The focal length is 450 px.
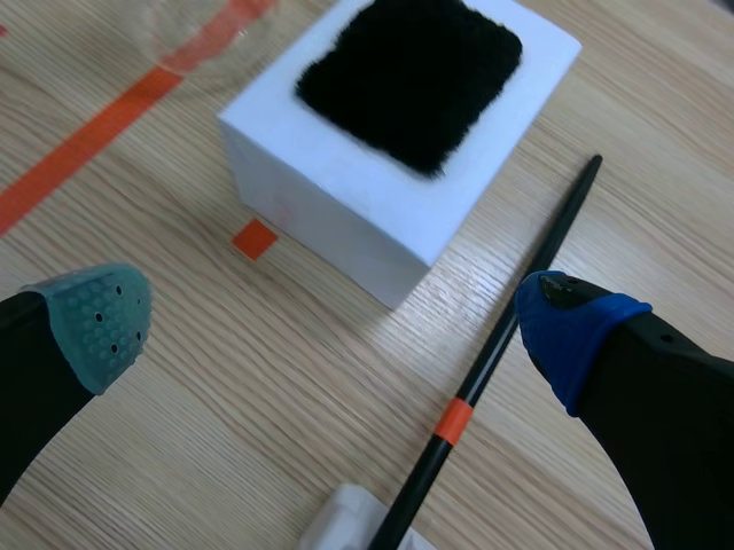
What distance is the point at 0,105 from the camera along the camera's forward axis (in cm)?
26.1

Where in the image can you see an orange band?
(451, 422)

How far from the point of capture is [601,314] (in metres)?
0.085

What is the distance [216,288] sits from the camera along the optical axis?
0.808 ft

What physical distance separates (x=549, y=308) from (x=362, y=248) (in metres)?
0.117

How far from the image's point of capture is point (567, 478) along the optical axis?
0.790ft

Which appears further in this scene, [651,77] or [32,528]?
[651,77]

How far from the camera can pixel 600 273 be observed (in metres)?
0.280

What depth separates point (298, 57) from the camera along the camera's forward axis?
0.666 feet

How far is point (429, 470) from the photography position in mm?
202

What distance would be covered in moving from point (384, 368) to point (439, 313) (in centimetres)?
4.5

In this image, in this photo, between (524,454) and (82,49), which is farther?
(82,49)

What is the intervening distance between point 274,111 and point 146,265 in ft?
0.385

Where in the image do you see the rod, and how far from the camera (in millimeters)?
(539, 258), 267 millimeters

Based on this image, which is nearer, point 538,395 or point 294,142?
point 294,142

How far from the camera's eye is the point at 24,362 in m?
0.077

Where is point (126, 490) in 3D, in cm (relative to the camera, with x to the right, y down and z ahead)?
(-11.9, 10.5, 21.2)

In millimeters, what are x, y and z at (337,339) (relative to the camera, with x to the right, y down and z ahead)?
(-20, 37, 247)

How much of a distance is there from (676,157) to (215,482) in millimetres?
360
